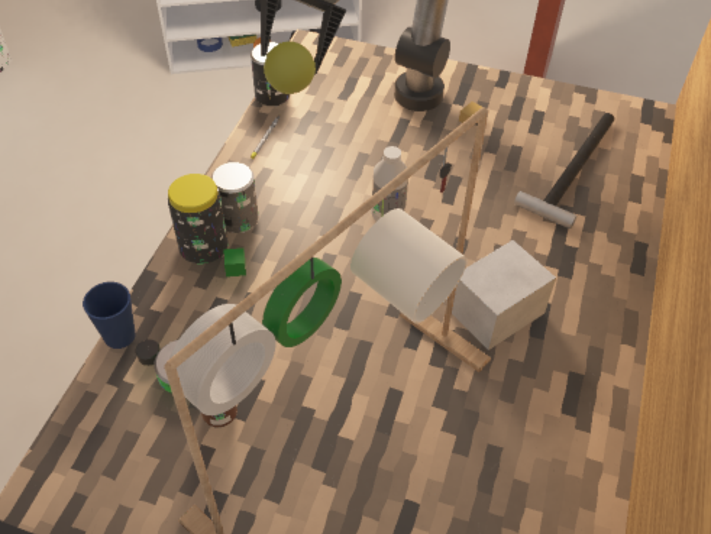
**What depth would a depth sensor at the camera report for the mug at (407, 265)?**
0.85 metres

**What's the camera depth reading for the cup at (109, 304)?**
1.27 metres

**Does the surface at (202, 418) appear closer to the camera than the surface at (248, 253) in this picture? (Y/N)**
Y

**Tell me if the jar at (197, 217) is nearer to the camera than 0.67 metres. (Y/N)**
N

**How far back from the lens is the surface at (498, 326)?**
1.24 metres

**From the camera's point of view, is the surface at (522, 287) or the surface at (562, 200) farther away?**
The surface at (562, 200)

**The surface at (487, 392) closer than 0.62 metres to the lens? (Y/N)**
N

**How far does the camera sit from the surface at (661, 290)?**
1.31 metres

